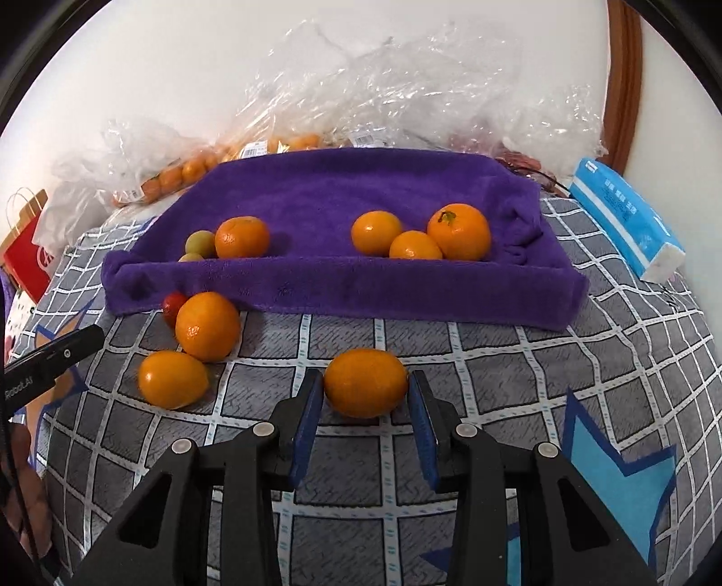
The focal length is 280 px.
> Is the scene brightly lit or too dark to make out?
The scene is brightly lit and easy to make out.
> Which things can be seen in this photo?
Orange fruits, a purple towel, clear plastic bags, a blue and white packet, a patterned cloth and a black gripper are in view.
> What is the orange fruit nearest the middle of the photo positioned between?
The two gripper jaws
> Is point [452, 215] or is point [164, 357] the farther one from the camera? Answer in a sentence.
Point [452, 215] is the more distant one.
